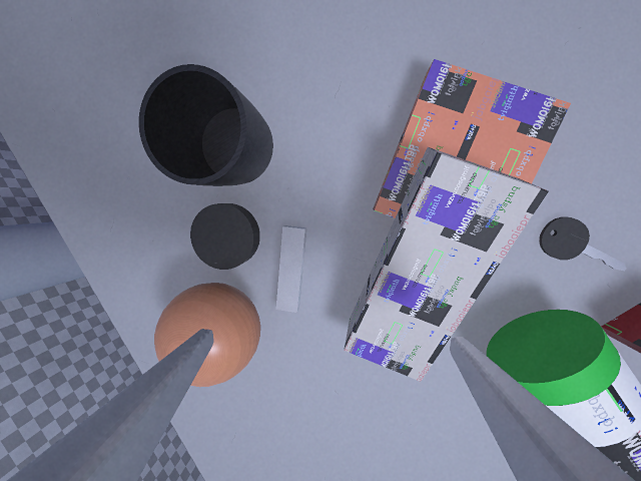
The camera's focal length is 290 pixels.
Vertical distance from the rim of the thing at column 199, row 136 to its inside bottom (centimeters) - 5.5 cm
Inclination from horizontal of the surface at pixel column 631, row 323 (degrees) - 90 deg
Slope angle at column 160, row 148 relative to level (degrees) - 90 deg
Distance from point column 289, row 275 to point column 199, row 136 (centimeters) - 11.8 cm
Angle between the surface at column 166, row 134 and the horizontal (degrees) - 89 deg
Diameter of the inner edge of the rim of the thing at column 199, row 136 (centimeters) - 5.5 cm
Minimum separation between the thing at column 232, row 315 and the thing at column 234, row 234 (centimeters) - 1.0 cm
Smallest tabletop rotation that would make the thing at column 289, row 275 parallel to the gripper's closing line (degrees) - 85 deg
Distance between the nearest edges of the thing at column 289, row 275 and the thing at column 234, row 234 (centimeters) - 1.9 cm
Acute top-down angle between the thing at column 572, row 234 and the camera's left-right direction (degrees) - 9 deg
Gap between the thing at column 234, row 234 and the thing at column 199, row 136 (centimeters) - 1.3 cm
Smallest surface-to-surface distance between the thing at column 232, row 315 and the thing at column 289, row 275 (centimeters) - 1.3 cm
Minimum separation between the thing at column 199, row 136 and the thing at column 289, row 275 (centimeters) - 3.9 cm
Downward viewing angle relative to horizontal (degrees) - 79 deg
